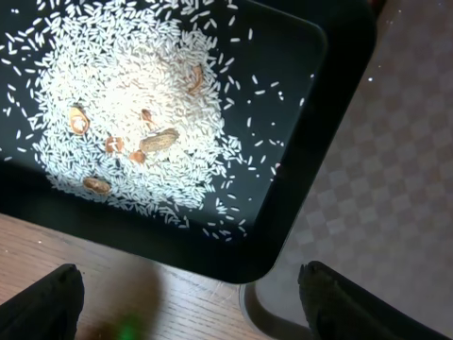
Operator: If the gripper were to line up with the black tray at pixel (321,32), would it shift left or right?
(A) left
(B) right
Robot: (B)
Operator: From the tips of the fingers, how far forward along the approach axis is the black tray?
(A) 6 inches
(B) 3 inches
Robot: (A)
